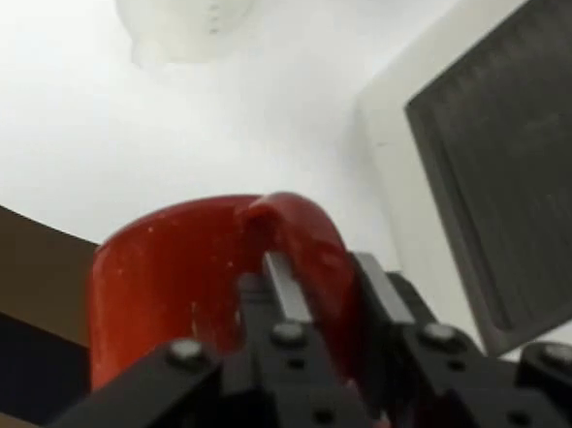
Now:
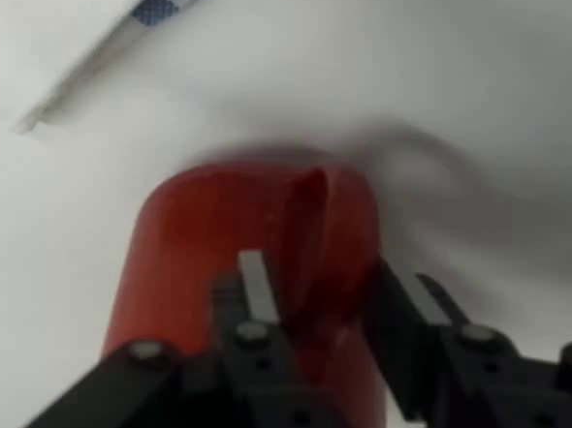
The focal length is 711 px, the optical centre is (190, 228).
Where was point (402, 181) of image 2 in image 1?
out of view
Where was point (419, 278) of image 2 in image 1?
on the gripper
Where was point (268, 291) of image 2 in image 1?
on the gripper
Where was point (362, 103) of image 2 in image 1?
out of view
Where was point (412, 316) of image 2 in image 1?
on the gripper
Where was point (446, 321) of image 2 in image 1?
on the gripper
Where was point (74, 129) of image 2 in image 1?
out of view
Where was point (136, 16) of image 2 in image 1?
out of view
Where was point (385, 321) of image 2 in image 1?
on the gripper
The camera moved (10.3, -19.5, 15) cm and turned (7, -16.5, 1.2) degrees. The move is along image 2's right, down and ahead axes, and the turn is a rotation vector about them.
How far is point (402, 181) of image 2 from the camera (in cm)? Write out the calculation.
In image 1: out of view, so can't triangulate
Depth: about 22.1 cm
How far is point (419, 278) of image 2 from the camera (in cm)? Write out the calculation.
In image 1: it moves with the camera, so can't triangulate
Depth: about 15.8 cm
